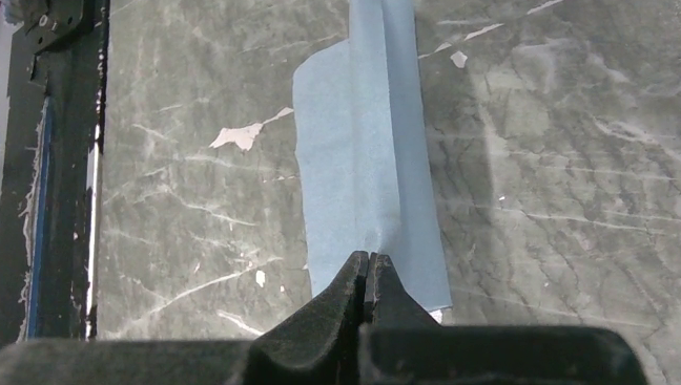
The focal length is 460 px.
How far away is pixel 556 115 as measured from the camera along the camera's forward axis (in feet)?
0.563

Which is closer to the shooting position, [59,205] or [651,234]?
[651,234]

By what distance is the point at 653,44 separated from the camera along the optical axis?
0.158 meters

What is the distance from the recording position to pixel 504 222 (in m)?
0.174

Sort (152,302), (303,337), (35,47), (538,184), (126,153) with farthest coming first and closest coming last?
1. (35,47)
2. (126,153)
3. (152,302)
4. (538,184)
5. (303,337)

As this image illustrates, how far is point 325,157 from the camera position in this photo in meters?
0.228

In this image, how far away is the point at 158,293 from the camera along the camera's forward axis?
273mm

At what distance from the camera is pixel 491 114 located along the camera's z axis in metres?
0.187

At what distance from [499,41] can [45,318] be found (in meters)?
0.335

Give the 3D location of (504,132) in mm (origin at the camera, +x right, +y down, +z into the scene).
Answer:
(68, -25, 182)

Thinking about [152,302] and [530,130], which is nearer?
[530,130]

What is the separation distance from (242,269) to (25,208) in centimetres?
22.3

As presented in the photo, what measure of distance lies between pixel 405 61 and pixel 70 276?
0.875 ft

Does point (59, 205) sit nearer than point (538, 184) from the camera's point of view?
No

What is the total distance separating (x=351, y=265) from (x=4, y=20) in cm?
49.5

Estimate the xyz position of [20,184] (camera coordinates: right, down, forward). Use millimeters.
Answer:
(-246, -6, 379)

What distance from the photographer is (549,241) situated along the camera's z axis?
0.535 ft

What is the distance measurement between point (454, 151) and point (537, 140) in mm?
34

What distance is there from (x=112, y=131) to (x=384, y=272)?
28.1 centimetres

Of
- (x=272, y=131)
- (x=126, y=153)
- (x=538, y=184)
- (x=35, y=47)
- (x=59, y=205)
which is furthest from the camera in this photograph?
(x=35, y=47)

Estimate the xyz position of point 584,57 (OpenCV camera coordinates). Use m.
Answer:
(0.096, -0.053, 0.171)

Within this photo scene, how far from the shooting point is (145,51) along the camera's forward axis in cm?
33.6

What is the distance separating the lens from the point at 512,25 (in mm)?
190
